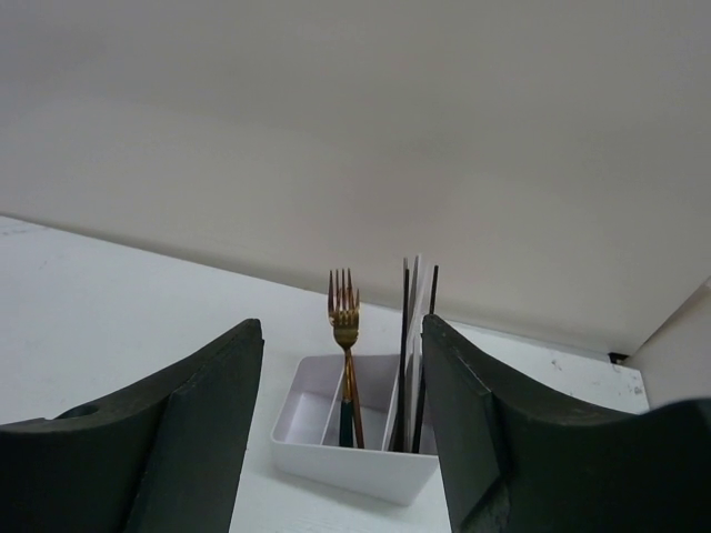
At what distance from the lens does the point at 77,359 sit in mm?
499

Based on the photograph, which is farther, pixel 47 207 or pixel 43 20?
pixel 47 207

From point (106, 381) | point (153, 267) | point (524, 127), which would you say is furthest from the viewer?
point (153, 267)

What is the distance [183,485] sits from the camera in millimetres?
82

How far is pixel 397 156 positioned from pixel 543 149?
13.9cm

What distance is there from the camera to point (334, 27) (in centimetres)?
36.9

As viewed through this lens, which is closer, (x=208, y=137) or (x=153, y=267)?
(x=208, y=137)

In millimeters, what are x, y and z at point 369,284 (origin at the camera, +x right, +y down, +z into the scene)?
(16, 20, 590)

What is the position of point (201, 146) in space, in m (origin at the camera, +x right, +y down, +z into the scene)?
(-0.174, -0.138, 0.486)

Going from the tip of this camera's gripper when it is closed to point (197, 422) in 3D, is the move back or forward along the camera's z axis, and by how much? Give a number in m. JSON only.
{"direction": "back", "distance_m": 0.061}

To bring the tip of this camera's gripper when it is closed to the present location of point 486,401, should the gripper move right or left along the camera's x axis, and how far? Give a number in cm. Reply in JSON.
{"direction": "right", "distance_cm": 2.8}

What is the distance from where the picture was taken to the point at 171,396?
3.20 inches

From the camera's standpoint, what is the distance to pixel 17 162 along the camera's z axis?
1.867 feet

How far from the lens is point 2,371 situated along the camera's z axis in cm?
48.2

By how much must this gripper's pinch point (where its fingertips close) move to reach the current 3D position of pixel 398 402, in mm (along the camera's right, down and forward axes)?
(40, 96, 231)

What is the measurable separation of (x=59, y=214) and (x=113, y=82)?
0.896 feet

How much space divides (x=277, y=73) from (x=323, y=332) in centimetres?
30.2

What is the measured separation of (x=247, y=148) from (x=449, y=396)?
0.429m

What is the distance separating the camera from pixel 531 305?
553 millimetres

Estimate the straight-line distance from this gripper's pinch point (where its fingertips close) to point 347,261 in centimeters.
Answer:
41.9

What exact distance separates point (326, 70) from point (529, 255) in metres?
0.296

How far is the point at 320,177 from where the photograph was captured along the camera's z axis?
0.483 meters

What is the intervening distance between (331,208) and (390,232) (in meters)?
0.074

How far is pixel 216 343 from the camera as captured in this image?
0.117 m

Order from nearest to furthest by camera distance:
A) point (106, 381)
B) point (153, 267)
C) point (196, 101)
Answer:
1. point (196, 101)
2. point (106, 381)
3. point (153, 267)

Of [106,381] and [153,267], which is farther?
[153,267]

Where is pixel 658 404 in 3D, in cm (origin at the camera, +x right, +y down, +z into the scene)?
(35.4, 15.9, 51.1)
